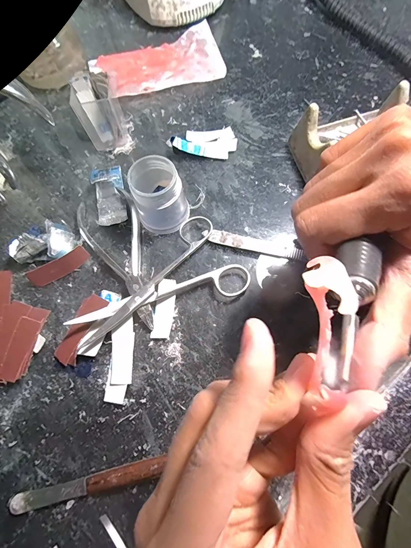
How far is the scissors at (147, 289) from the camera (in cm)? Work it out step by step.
Opposite edges: (64, 324), (207, 218)
True size across the view ≈ 13.9 cm
Size in pixels = √((207 - 64)² + (324 - 218)²) = 178 px
Focal length ≈ 280 px
Distance from the camera = focal length · true size / size in pixels = 280 · 13.9 / 178 = 21.9 cm
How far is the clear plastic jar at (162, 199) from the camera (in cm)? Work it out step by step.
Opposite edges: (145, 156), (172, 233)
True size across the view ≈ 6.6 cm
Size in pixels = √((172 - 145)² + (233 - 156)²) = 82 px
Distance from the camera = focal length · true size / size in pixels = 280 · 6.6 / 82 = 22.5 cm
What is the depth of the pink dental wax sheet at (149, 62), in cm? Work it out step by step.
Opposite edges: (89, 69), (209, 26)
True size across the view ≈ 14.0 cm
Size in pixels = √((209 - 89)² + (69 - 26)²) = 127 px
Distance from the camera = focal length · true size / size in pixels = 280 · 14.0 / 127 = 30.9 cm
